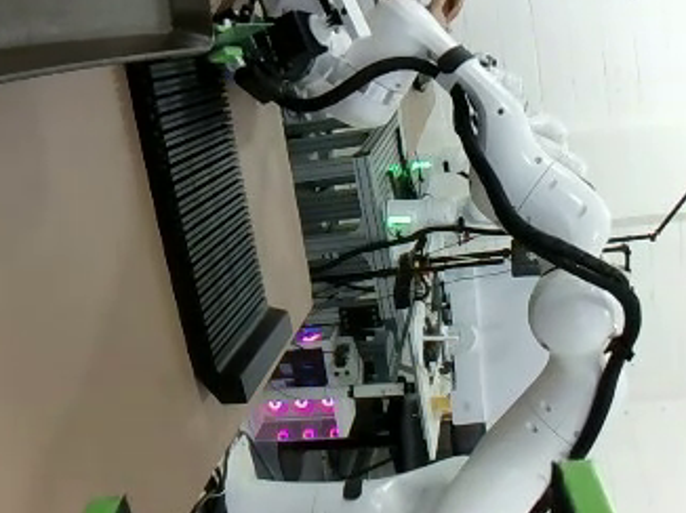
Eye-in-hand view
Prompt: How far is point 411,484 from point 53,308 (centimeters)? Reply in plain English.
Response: The real-world distance between point 411,484 and point 53,308 is approximately 65.3 centimetres.

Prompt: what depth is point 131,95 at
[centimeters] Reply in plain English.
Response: Seen from the camera, point 131,95 lies at a depth of 64.4 centimetres.

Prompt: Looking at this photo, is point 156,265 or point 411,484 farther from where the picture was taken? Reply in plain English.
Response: Checking point 156,265 against point 411,484, the farther from the camera turns out to be point 411,484.

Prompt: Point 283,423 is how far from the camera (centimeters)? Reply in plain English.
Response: From where the picture was taken, point 283,423 is about 303.5 centimetres away.

